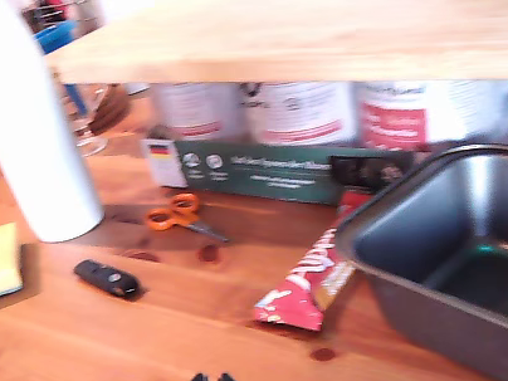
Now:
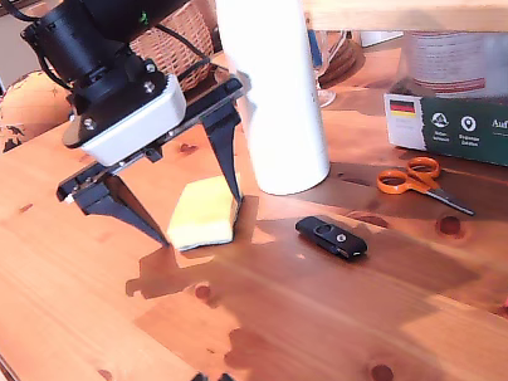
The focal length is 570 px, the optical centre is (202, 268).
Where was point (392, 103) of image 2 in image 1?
[151, 147]
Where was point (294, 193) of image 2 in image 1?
[72, 238]
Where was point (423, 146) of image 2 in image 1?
[184, 183]
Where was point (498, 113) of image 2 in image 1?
[236, 151]
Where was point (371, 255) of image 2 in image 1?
[144, 290]
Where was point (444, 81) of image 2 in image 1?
[188, 125]
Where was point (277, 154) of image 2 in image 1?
[47, 202]
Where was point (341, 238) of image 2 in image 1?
[116, 277]
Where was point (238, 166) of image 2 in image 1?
[13, 216]
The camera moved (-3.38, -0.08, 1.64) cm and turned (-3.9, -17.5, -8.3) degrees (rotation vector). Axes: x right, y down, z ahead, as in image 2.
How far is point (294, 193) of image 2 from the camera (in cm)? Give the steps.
Same point in image 1: (72, 238)
Lens distortion: small
Corrected for the turn = (72, 238) rotated by (3.9, 17.5, 8.3) degrees = (256, 194)
Disparity in x = 256 - 294 = -38 px
Pixels from centre = 256 - 202 = 54 px
Depth = (focal length * move right - pixels from centre * move ahead) / disparity = (570 * (-3.38) - 54 * 1.64) / (-38) = (-1926.6 - 88.56) / (-38) = -2015.16 / (-38) = 53.0 cm
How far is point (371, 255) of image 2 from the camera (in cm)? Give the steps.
Same point in image 1: (144, 290)
Lens distortion: small
Corrected for the turn = (144, 290) rotated by (3.9, 17.5, 8.3) degrees = (320, 255)
Disparity in x = 320 - 371 = -51 px
Pixels from centre = 320 - 202 = 118 px
Depth = (focal length * move right - pixels from centre * move ahead) / disparity = (570 * (-3.38) - 118 * 1.64) / (-51) = (-1926.6 - 193.52) / (-51) = -2120.12 / (-51) = 41.6 cm
